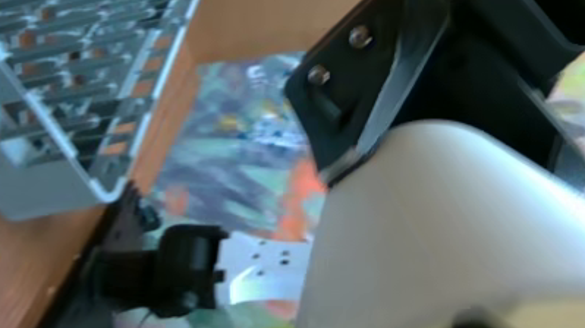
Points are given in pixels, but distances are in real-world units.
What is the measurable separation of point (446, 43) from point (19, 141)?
34.5 cm

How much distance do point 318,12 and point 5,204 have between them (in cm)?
62.6

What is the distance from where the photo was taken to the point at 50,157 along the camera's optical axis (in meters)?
0.386

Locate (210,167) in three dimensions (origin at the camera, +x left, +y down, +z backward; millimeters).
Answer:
(189, 8, -1093)

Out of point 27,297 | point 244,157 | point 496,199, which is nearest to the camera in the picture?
point 496,199

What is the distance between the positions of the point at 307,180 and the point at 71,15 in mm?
683

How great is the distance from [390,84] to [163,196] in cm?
107.8

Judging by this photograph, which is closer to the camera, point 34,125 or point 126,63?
point 34,125

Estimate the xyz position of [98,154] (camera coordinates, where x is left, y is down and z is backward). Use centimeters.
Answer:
(19.4, -1.0, -47.2)

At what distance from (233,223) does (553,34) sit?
1.058 metres

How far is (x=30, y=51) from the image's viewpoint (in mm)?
441

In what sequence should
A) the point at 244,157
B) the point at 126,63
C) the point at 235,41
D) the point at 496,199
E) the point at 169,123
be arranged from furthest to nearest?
1. the point at 244,157
2. the point at 235,41
3. the point at 169,123
4. the point at 126,63
5. the point at 496,199

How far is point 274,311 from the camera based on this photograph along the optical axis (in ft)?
4.661

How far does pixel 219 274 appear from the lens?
466 millimetres

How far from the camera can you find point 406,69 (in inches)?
5.85

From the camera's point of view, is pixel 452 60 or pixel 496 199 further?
pixel 452 60

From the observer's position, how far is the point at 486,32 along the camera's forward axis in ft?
0.564

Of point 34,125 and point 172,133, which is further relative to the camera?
point 172,133

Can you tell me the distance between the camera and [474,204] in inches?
4.02

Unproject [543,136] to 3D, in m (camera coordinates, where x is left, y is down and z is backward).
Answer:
(-0.093, -0.010, -0.177)

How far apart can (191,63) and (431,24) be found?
0.822 metres

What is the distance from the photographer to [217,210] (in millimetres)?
1156

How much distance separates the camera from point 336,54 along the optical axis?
0.164 metres
